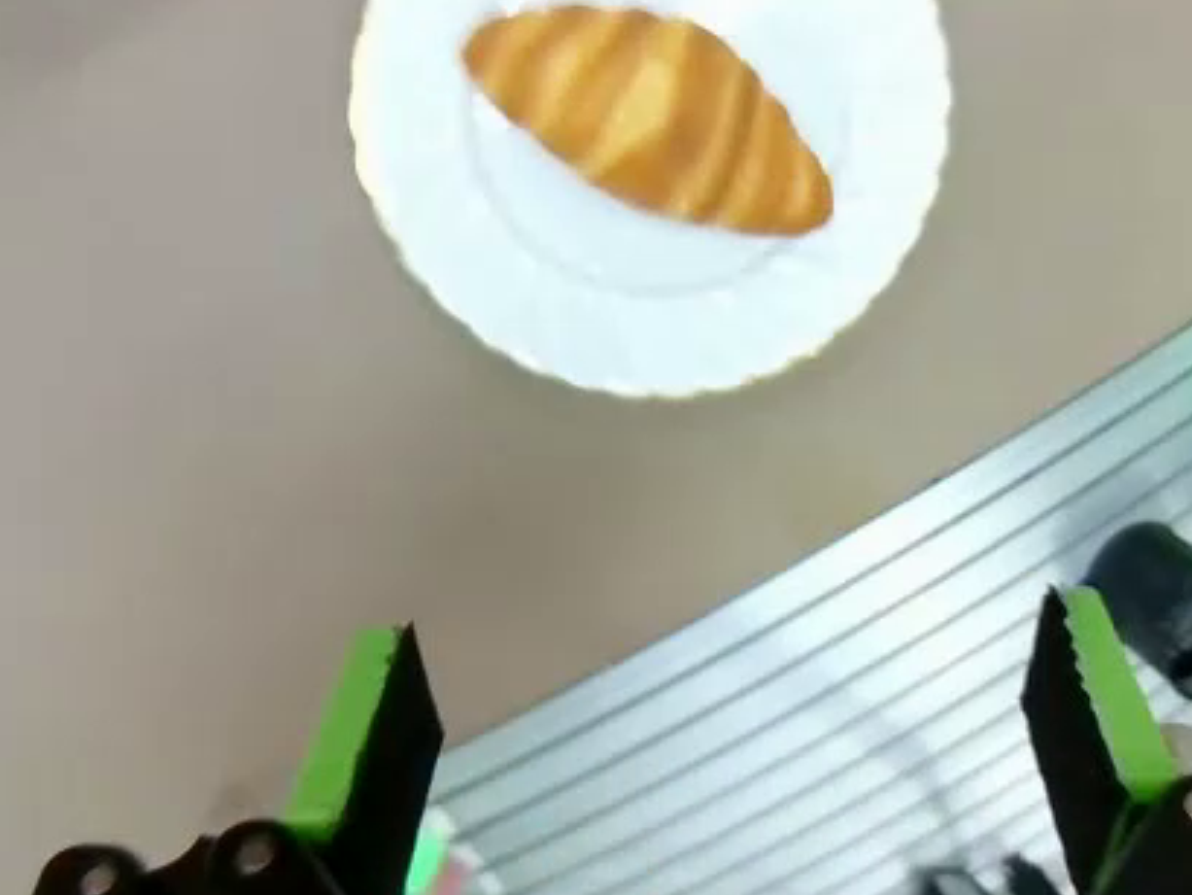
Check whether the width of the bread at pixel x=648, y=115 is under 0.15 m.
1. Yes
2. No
1. Yes
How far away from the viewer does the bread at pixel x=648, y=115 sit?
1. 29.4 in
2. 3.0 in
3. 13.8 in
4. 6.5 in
3. 13.8 in
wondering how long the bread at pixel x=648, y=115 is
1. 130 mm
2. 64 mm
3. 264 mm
1. 130 mm
